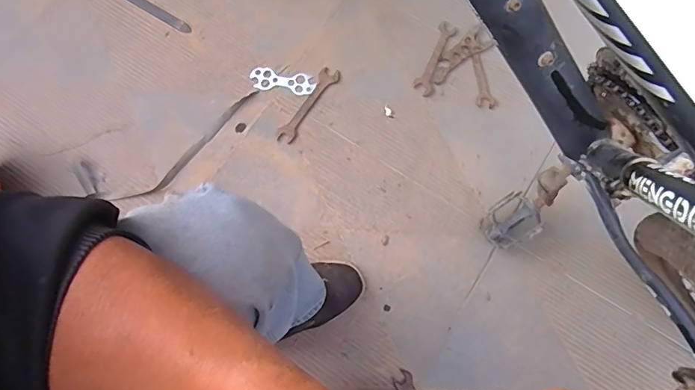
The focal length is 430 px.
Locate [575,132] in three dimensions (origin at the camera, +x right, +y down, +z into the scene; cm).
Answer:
(24.8, -6.8, 46.4)

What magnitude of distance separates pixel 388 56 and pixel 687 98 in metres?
0.732

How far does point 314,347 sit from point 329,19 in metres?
0.643

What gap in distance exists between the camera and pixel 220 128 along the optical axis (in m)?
0.813

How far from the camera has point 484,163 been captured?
782 millimetres

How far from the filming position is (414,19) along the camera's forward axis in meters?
0.874

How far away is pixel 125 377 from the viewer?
0.590ft

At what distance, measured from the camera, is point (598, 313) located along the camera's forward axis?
724 millimetres

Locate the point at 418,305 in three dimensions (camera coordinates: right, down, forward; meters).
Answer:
(0.122, 0.189, 0.729)

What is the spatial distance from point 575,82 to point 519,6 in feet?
0.362

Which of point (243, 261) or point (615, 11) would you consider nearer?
point (615, 11)

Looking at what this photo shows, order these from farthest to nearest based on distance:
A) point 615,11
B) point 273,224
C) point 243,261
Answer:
point 273,224 > point 243,261 > point 615,11

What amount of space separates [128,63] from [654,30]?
35.79 inches

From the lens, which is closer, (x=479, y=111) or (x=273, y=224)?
(x=273, y=224)

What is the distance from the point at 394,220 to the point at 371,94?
249 mm

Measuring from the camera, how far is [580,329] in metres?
0.718

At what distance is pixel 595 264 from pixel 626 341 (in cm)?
13.1

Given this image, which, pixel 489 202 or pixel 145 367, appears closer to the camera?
pixel 145 367

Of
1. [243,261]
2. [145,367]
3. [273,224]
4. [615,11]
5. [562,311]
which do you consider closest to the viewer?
[615,11]

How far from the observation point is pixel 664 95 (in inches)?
6.33

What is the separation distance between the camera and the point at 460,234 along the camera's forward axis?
0.752 meters

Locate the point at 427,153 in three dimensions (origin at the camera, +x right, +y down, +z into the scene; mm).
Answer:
(149, -77, 791)

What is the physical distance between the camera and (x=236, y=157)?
79.4 centimetres
